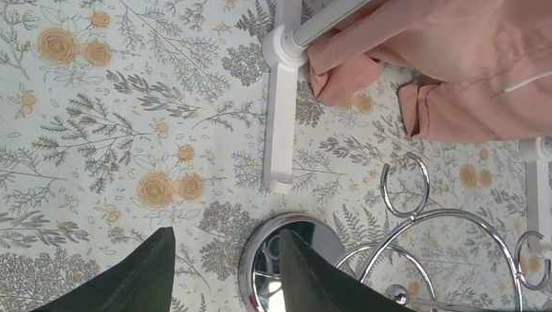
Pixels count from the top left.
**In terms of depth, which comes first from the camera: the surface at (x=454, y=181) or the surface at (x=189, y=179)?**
The closer one is the surface at (x=189, y=179).

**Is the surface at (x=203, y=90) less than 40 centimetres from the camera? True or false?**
false

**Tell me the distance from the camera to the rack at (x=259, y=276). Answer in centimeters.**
The depth is 45.8 centimetres.

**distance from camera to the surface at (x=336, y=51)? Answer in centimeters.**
47.5 centimetres from the camera.

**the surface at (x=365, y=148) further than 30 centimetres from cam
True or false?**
true

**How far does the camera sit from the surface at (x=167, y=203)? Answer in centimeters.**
Roughly 44.1 centimetres.

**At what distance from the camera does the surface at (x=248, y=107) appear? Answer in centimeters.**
It's roughly 51.0 centimetres from the lens.

